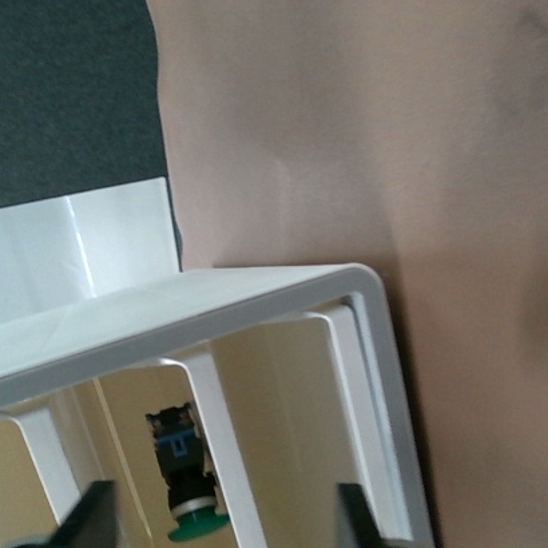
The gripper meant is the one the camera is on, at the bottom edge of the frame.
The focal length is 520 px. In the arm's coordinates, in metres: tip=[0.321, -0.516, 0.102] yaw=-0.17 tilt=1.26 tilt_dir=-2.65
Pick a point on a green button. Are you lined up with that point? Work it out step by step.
Green button: at (185, 475)
Going straight down, the gripper lands at: (495, 414)
Error right in the image ≈ -0.105 m
Error up in the image ≈ -0.123 m
Image right, in the arm's axes = (cos(yaw), sin(yaw)) = (cos(-0.17), sin(-0.17)) = (0.986, -0.169)
Image up, in the arm's axes = (-sin(yaw), cos(yaw)) = (0.169, 0.986)
Move = error right × image right + error up × image up = -0.105 × (0.986, -0.169) + (-0.123) × (0.169, 0.986) = (-0.124, -0.104) m
Goal = tip + move = (0.321, -0.516) + (-0.124, -0.104) = (0.197, -0.620) m
Distance to move = √((-0.124)² + (-0.104)²) = 0.162 m
Lined up (within 0.02 m)? 0.162 ≥ 0.02, so no
